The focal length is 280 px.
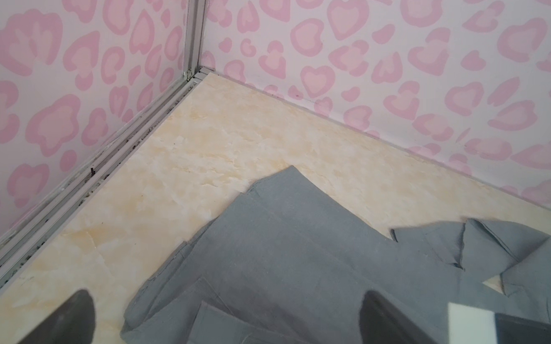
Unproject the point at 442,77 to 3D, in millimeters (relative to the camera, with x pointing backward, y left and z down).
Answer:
(-580, -305, -169)

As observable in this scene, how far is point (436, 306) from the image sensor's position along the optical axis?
42.9 centimetres

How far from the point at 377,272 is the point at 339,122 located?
0.344m

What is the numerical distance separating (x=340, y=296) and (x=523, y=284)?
0.302 metres

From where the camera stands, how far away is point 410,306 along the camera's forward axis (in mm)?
415

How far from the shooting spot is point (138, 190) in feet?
1.251

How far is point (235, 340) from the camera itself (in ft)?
1.011

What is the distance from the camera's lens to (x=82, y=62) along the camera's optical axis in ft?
1.123

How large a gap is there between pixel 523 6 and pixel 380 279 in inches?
17.80

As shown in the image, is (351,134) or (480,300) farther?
(351,134)

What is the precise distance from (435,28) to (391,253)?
1.217 ft

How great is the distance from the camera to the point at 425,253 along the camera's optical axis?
0.483 metres

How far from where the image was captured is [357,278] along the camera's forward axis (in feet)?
1.363

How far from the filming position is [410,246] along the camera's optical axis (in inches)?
19.00

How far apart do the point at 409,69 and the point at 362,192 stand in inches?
9.78

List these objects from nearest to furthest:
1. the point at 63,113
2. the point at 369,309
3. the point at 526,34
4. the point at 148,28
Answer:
1. the point at 369,309
2. the point at 63,113
3. the point at 148,28
4. the point at 526,34

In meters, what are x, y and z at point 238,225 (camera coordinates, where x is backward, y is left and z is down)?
(-0.395, 0.055, 0.069)

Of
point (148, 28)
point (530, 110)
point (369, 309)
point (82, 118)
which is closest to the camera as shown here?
point (369, 309)

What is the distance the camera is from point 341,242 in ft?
1.458

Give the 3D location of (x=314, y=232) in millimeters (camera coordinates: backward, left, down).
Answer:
(-439, -52, 82)

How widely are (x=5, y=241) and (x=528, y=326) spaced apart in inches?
19.72

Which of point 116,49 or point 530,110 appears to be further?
point 530,110
